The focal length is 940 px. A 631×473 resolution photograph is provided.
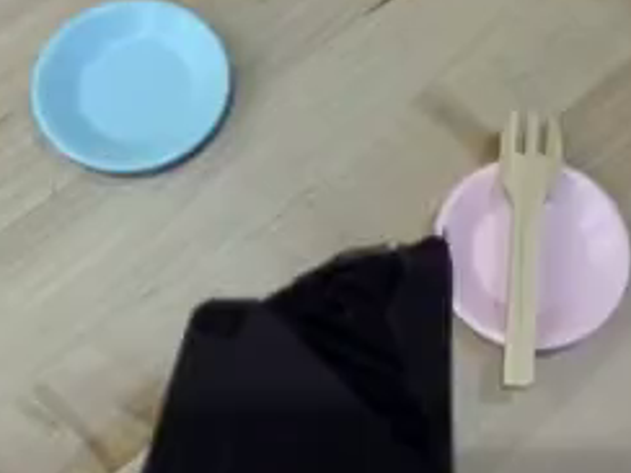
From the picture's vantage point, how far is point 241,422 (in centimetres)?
12.2

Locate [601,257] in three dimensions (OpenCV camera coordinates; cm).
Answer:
(11.4, 0.9, 36.6)

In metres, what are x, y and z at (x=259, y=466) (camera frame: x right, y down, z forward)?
(-0.006, 0.028, 0.117)

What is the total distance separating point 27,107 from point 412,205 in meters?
0.17

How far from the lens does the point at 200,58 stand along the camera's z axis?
40.4 cm

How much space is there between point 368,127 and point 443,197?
44 mm

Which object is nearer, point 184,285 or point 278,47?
point 184,285

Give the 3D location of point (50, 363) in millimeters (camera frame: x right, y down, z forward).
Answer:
(-98, 47, 376)

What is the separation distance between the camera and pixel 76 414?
370mm

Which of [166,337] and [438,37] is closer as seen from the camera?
[166,337]

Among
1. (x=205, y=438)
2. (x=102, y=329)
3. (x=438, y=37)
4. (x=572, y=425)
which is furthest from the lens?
(x=438, y=37)

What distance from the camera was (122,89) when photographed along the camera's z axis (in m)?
0.41

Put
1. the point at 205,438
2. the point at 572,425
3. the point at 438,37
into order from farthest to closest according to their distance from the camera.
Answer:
1. the point at 438,37
2. the point at 572,425
3. the point at 205,438

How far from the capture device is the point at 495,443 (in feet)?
1.16

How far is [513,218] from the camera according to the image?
37.2cm

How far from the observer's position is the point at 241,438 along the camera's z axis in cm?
12.1

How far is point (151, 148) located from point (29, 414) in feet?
0.36

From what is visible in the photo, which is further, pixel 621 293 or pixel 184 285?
pixel 184 285

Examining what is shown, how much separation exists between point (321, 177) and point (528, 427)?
0.13 metres

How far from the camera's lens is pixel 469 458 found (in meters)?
0.35

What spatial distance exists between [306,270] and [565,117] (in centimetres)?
12.9

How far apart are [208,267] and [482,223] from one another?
0.362 ft

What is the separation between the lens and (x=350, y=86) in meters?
0.40
